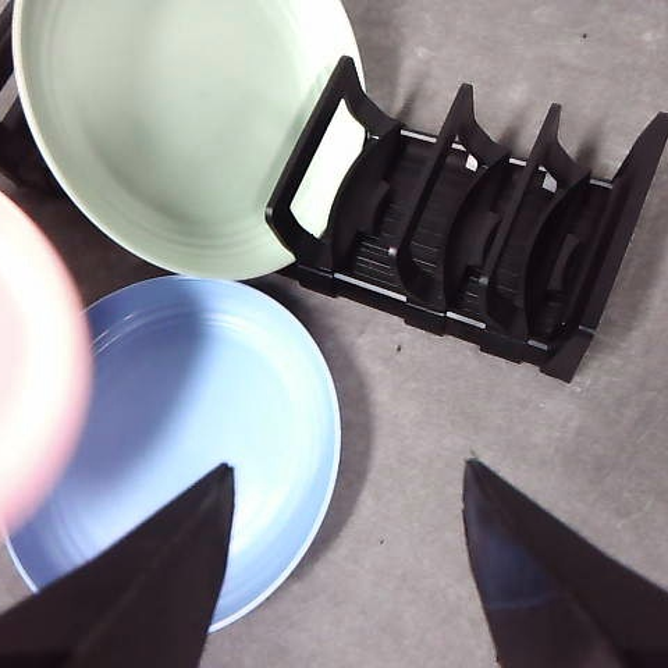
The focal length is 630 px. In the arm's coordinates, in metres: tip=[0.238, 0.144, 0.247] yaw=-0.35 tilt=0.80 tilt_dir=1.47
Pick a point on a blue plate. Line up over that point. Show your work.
Blue plate: pixel (212, 376)
Spot straight below the gripper: (449, 556)
Offset right in the picture ≈ -0.133 m
Offset up in the picture ≈ 0.101 m
Picture right, in the arm's axes = (cos(yaw), sin(yaw)) = (cos(-0.35), sin(-0.35)) = (0.939, -0.343)
Picture up, in the arm's axes = (-sin(yaw), cos(yaw)) = (0.343, 0.939)
Move = offset right * picture right + offset up * picture up = -0.133 * (0.939, -0.343) + 0.101 * (0.343, 0.939) = (-0.090, 0.140) m
Target = tip + move = (0.238, 0.144) + (-0.090, 0.140) = (0.148, 0.284) m
Distance to move = sqrt((-0.090)^2 + 0.140^2) = 0.166 m
Lined up before the move (within 0.02 m)? 0.166 >= 0.02, so no
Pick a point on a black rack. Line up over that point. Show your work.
Black rack: pixel (493, 249)
Spot straight below the gripper: (449, 556)
Offset right in the picture ≈ 0.035 m
Offset up in the picture ≈ 0.130 m
Picture right, in the arm's axes = (cos(yaw), sin(yaw)) = (cos(-0.35), sin(-0.35)) = (0.939, -0.343)
Picture up, in the arm's axes = (-sin(yaw), cos(yaw)) = (0.343, 0.939)
Move = offset right * picture right + offset up * picture up = 0.035 * (0.939, -0.343) + 0.130 * (0.343, 0.939) = (0.077, 0.110) m
Target = tip + move = (0.238, 0.144) + (0.077, 0.110) = (0.315, 0.254) m
Distance to move = sqrt(0.077^2 + 0.110^2) = 0.134 m
Lined up before the move (within 0.02 m)? 0.134 >= 0.02, so no
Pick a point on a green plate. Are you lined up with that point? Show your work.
Green plate: pixel (169, 107)
Spot straight below the gripper: (449, 556)
Offset right in the picture ≈ -0.129 m
Offset up in the picture ≈ 0.225 m
Picture right, in the arm's axes = (cos(yaw), sin(yaw)) = (cos(-0.35), sin(-0.35)) = (0.939, -0.343)
Picture up, in the arm's axes = (-sin(yaw), cos(yaw)) = (0.343, 0.939)
Move = offset right * picture right + offset up * picture up = -0.129 * (0.939, -0.343) + 0.225 * (0.343, 0.939) = (-0.044, 0.256) m
Target = tip + move = (0.238, 0.144) + (-0.044, 0.256) = (0.194, 0.400) m
Distance to move = sqrt((-0.044)^2 + 0.256^2) = 0.260 m
Lined up (within 0.02 m)? 0.260 >= 0.02, so no
